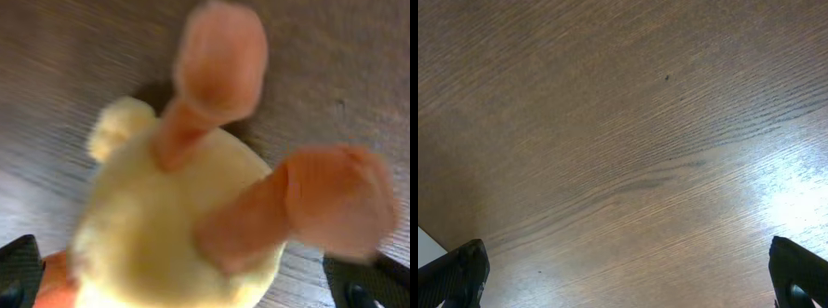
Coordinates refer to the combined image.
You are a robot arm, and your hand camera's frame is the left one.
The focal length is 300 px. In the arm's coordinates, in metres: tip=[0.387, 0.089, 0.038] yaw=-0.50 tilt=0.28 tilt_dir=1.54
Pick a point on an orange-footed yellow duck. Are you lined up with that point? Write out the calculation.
Orange-footed yellow duck: pixel (157, 226)
Spot straight below the gripper: (183, 249)
Offset right in the image ≈ -0.007 m
Offset up in the image ≈ 0.011 m
Image right, in the arm's axes = (cos(yaw), sin(yaw)) = (cos(-0.50), sin(-0.50)) = (0.878, -0.479)
Image up, in the arm's axes = (-sin(yaw), cos(yaw)) = (0.479, 0.878)
Move = offset right × image right + offset up × image up = -0.007 × (0.878, -0.479) + 0.011 × (0.479, 0.878) = (-0.001, 0.013) m
Goal = tip + move = (0.387, 0.089) + (-0.001, 0.013) = (0.386, 0.102) m
Distance to move = √((-0.001)² + 0.013²) = 0.013 m
Lined up (within 0.02 m)? 0.013 < 0.02, so yes
